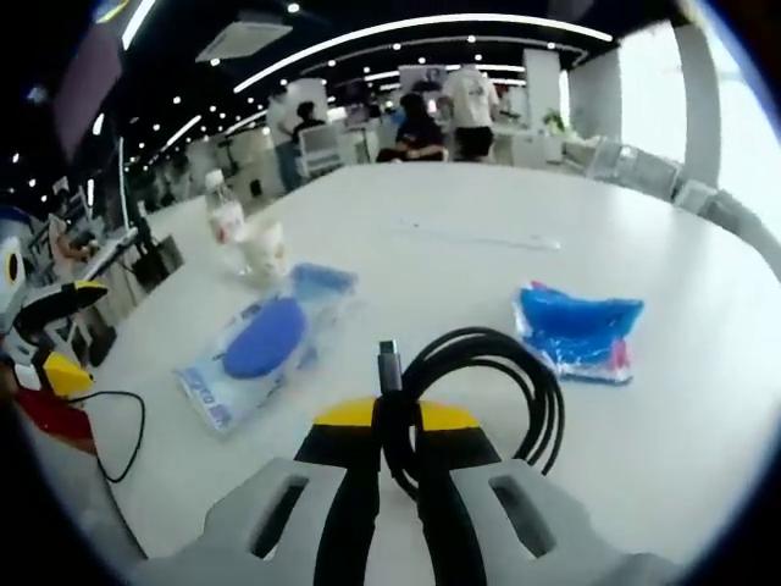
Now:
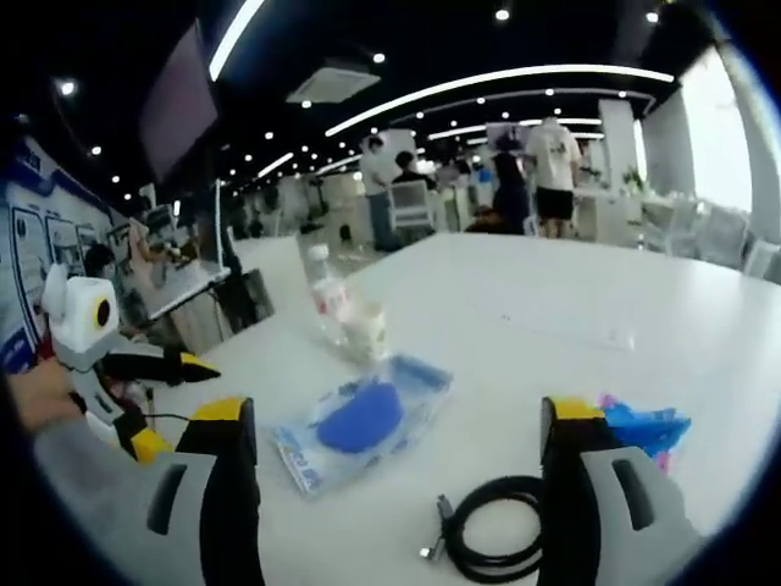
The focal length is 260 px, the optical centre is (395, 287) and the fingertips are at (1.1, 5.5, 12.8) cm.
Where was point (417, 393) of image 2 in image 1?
[321, 300]
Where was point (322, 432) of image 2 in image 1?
[227, 362]
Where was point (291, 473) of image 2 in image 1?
[199, 413]
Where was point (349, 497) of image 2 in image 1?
[262, 430]
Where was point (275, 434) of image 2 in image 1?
[180, 373]
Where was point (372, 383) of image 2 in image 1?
[274, 300]
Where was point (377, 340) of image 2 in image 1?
[276, 255]
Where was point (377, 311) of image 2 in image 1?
[273, 223]
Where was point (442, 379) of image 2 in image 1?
[345, 280]
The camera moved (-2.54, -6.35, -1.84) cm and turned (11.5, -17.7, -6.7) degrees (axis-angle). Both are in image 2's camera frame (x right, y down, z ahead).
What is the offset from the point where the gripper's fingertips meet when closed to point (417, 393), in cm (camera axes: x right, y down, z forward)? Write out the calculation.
In image 1: (321, 300)
Lens distortion: too large to triangulate
Depth ≈ 28.6 cm
Right of the camera ≈ 2.6 cm
Down from the camera ≈ 12.4 cm
Offset = (right, down, depth) − fingertips = (2.6, 12.4, 28.6) − (1.1, 5.5, 12.8) = (1.5, 6.9, 15.8) cm
Between the fingers? no
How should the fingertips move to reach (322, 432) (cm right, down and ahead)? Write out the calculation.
In image 1: (227, 362)
Lens distortion: too large to triangulate
Depth ≈ 26.1 cm
Right of the camera ≈ -8.6 cm
Down from the camera ≈ 17.0 cm
Offset = (right, down, depth) − fingertips = (-8.6, 17.0, 26.1) − (1.1, 5.5, 12.8) = (-9.7, 11.5, 13.3) cm
Between the fingers? no
